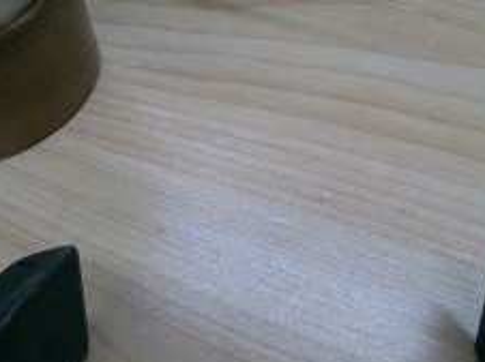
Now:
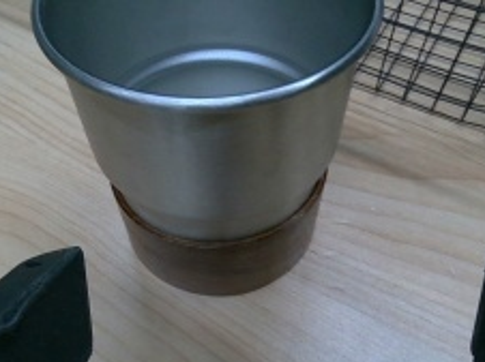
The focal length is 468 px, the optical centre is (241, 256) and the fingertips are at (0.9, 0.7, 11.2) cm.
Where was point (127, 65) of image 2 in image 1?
out of view
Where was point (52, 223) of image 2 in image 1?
out of view
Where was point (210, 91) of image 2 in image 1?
out of view
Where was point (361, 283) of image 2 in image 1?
[153, 130]
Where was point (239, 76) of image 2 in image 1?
out of view
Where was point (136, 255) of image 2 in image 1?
out of view
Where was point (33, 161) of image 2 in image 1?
out of view
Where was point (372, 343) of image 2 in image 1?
[162, 196]
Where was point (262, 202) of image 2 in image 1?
out of view
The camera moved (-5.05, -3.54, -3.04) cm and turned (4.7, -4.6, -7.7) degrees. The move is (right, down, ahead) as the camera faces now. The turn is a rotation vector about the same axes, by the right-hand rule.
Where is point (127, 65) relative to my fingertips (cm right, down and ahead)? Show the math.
Match in image 1: out of view, so can't triangulate
Depth by eye ≈ 14.5 cm
Right of the camera = (x − centre x) × depth / focal length = (127 − 241) × 14.5 / 468 = -3.5 cm
Down from the camera = (y − centre y) × depth / focal length = (65 − 256) × 14.5 / 468 = -5.9 cm
From the fingertips = (right, down, depth) − fingertips = (-3.5, -5.9, 14.5) − (0.9, 0.7, 11.2) = (-4.4, -6.6, 3.3) cm
Between the fingers? no
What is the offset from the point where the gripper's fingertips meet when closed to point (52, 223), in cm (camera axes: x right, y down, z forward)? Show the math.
Match in image 1: out of view, so can't triangulate
Depth by eye ≈ 17.5 cm
Right of the camera = (x − centre x) × depth / focal length = (52 − 241) × 17.5 / 468 = -7.1 cm
Down from the camera = (y − centre y) × depth / focal length = (223 − 256) × 17.5 / 468 = -1.2 cm
From the fingertips = (right, down, depth) − fingertips = (-7.1, -1.2, 17.5) − (0.9, 0.7, 11.2) = (-8.0, -1.9, 6.3) cm
Between the fingers? no
